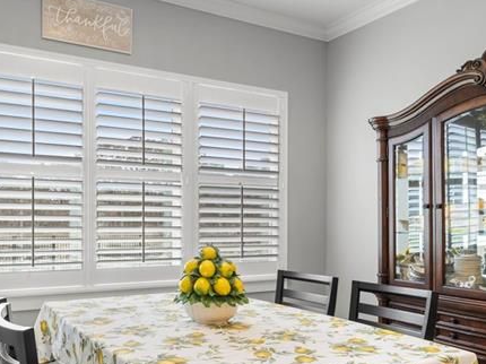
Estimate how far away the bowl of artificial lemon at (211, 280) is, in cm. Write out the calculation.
Edges: (185, 263), (235, 313)
True size ≈ 26.0 cm
Size in the image = √((235 − 185)² + (313 − 263)²) = 71 px
Focal length ≈ 530 px
Distance from the camera = focal length × true size / size in the image = 530 × 26.0 / 71 = 194.1 cm
